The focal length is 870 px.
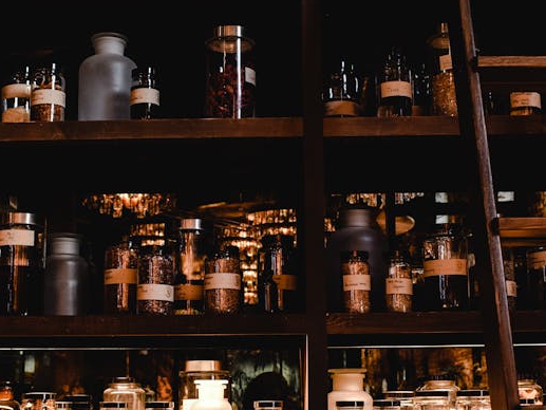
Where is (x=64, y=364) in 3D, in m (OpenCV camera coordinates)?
(-0.56, 0.43, 2.30)

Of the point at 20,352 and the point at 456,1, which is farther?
the point at 20,352

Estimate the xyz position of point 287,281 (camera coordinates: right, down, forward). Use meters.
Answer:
(0.04, 0.19, 2.10)

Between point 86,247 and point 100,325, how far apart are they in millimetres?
362

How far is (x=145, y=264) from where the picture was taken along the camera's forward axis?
201 centimetres

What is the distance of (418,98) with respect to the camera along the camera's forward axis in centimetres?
224

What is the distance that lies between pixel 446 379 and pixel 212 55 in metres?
0.97

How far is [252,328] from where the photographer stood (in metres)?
1.88

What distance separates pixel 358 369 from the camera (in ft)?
7.24

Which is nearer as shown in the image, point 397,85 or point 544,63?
point 544,63

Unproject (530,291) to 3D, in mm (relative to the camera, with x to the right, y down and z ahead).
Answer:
(622, 209, 2113)

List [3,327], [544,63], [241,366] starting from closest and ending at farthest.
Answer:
[544,63] → [3,327] → [241,366]

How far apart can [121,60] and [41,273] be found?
0.57 meters

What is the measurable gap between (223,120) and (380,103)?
41cm

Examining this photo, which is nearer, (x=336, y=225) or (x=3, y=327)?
(x=3, y=327)

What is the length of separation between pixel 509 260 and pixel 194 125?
80cm

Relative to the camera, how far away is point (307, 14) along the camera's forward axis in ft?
6.70

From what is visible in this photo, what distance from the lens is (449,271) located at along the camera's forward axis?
6.74 ft

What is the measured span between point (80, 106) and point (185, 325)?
2.15 feet

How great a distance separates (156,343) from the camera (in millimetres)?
2267

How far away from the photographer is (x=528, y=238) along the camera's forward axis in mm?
1540

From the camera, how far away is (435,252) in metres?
2.09

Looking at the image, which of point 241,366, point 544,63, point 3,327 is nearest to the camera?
point 544,63
